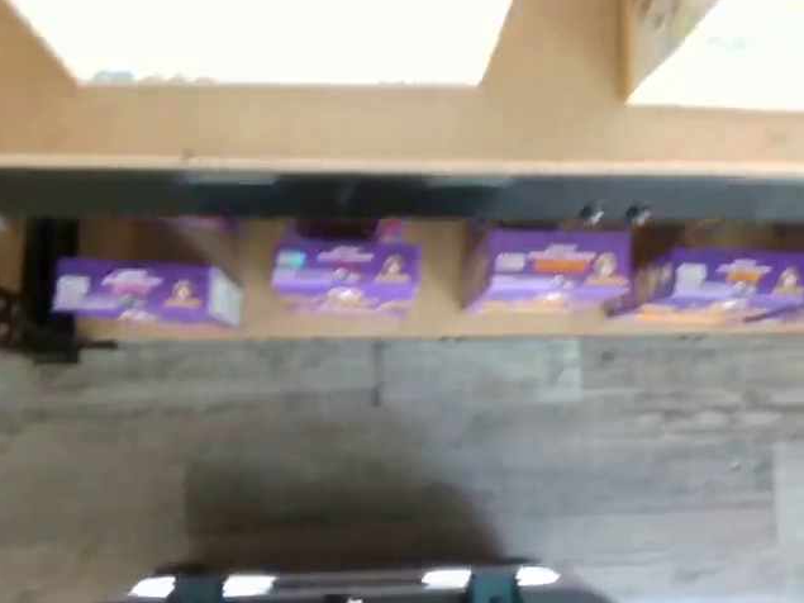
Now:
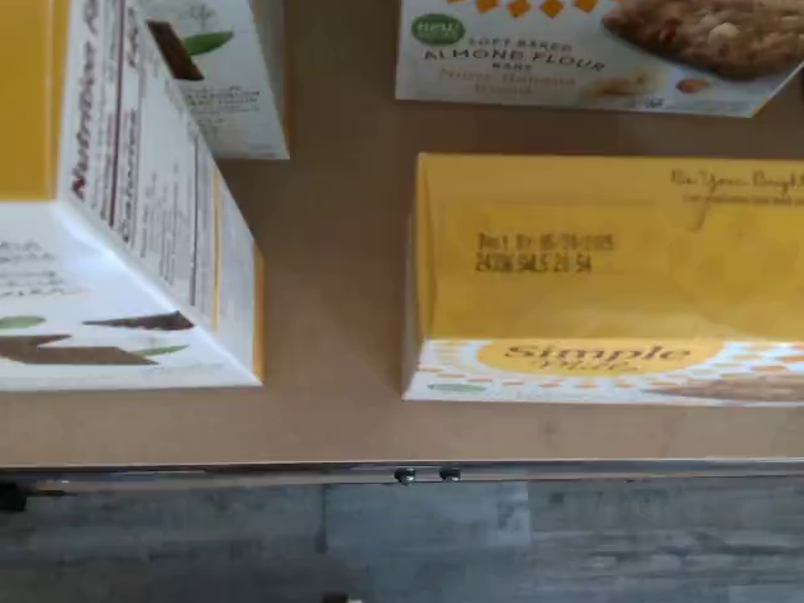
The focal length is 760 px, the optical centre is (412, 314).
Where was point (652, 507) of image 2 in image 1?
[701, 366]
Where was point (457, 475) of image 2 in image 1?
[648, 215]
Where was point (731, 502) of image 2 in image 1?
[778, 362]
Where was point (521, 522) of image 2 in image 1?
[571, 379]
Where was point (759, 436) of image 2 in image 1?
out of view
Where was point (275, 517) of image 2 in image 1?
[330, 372]
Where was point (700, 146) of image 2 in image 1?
out of view
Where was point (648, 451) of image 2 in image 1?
out of view
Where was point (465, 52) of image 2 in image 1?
out of view
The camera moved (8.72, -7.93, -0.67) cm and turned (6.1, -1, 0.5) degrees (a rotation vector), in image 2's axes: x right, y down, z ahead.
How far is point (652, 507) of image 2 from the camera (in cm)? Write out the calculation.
Same point in image 1: (701, 366)
Lens distortion: small
Without the rotation = (701, 366) rotated by (-6.1, 1, -0.5) degrees = (721, 446)
Disparity in x = 721 − 652 = 69 px
Pixels from centre = 721 − 412 = 309 px
Depth = (focal length × move right − pixels from centre × move ahead) ÷ disparity = (760 × 8.72 − 309 × (-0.67)) ÷ 69 = (6627.2 − (-207.03)) ÷ 69 = 6834.23 ÷ 69 = 99.0 cm
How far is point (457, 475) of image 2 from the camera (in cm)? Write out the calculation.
Same point in image 1: (648, 215)
Lens distortion: small
Without the rotation = (648, 215) rotated by (-6.1, 1, -0.5) degrees = (660, 294)
Disparity in x = 660 − 457 = 203 px
Pixels from centre = 660 − 412 = 248 px
Depth = (focal length × move right − pixels from centre × move ahead) ÷ disparity = (760 × 8.72 − 248 × (-0.67)) ÷ 203 = (6627.2 − (-166.16)) ÷ 203 = 6793.36 ÷ 203 = 33.5 cm
